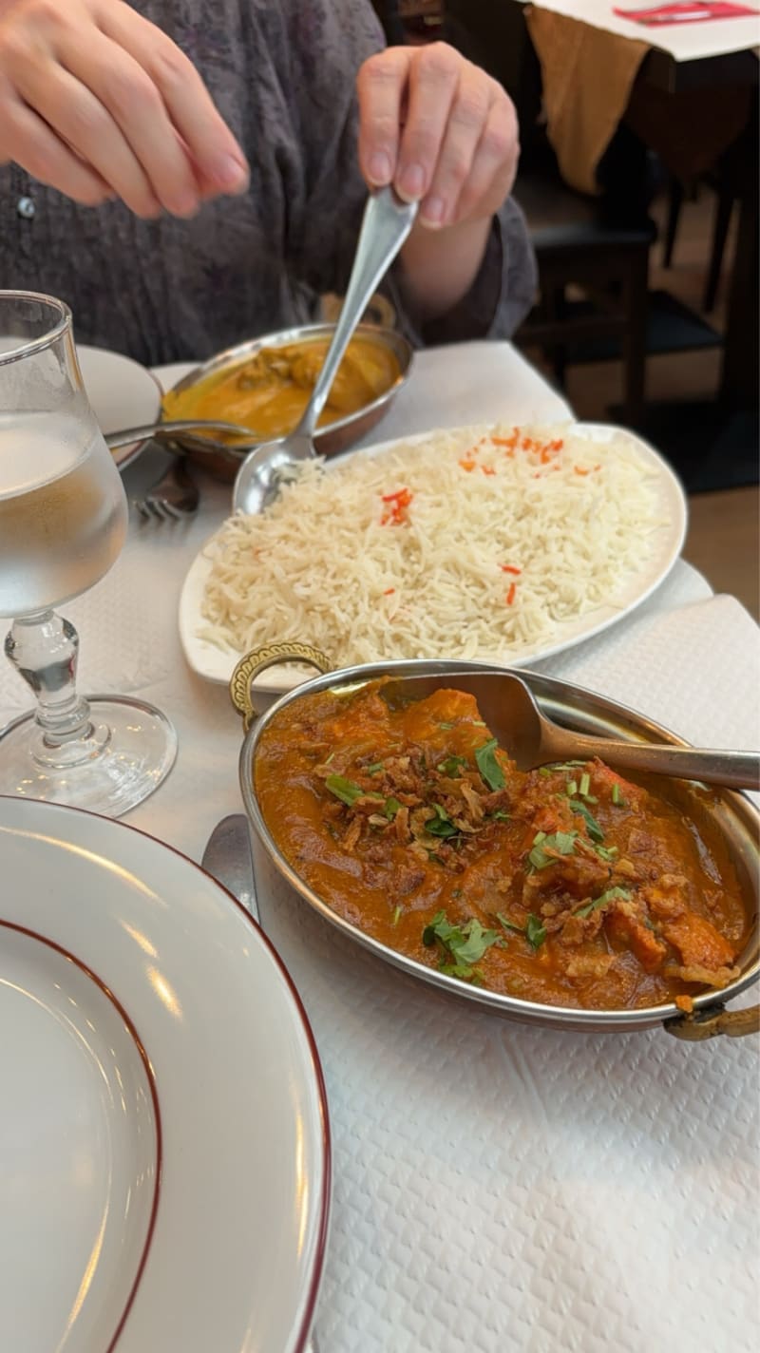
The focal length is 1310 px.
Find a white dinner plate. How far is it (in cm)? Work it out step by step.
Position in the image: (564, 631)
Endpoints: (182, 647), (686, 525)
Apparent size = √((686 − 182)² + (647 − 525)²) = 519 px
Real size ≈ 24.2 cm
Depth = focal length × real size ÷ apparent size = 1310 × 24.2 ÷ 519 = 61.1 cm
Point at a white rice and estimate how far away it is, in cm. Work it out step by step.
Position in the image: (434, 548)
Endpoints: (207, 593), (654, 504)
Apparent size = √((654 − 207)² + (593 − 504)²) = 456 px
Real size ≈ 21.7 cm
Depth = focal length × real size ÷ apparent size = 1310 × 21.7 ÷ 456 = 62.3 cm
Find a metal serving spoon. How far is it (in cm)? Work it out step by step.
Position in the image: (357, 296)
Endpoints: (252, 513), (401, 201)
Apparent size = √((401 − 252)² + (513 − 201)²) = 346 px
Real size ≈ 19.9 cm
Depth = focal length × real size ÷ apparent size = 1310 × 19.9 ÷ 346 = 75.3 cm
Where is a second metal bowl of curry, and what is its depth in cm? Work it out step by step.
Position in the image: (288, 383)
Endpoints: (163, 413), (410, 364)
Apparent size = √((410 − 163)² + (413 − 364)²) = 252 px
Real size ≈ 15.1 cm
Depth = focal length × real size ÷ apparent size = 1310 × 15.1 ÷ 252 = 78.5 cm
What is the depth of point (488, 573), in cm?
60.7
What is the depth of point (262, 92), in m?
0.872
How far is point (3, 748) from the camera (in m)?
0.568
